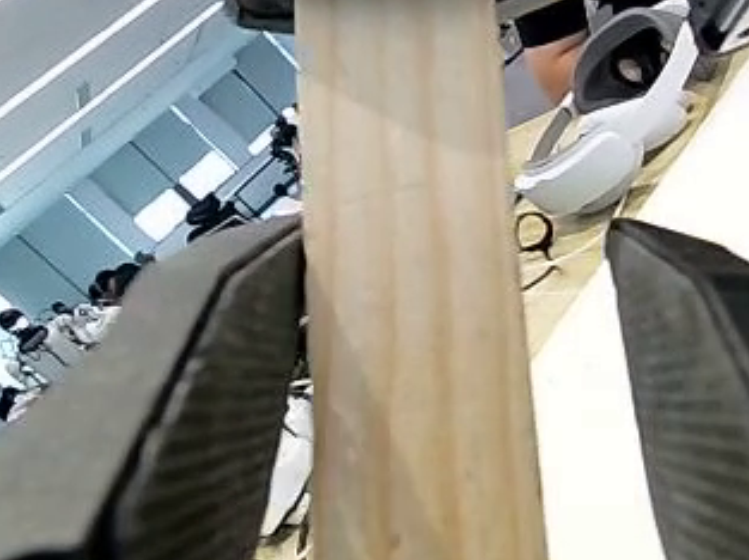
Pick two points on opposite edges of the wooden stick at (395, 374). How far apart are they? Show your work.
Physical span ≈ 2.5 cm
Opposite edges: (316, 379), (526, 368)
Span in pixels = √((526 − 316)² + (379 − 368)²) = 210 px
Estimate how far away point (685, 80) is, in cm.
78.2
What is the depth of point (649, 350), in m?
0.088
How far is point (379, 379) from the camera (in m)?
0.085
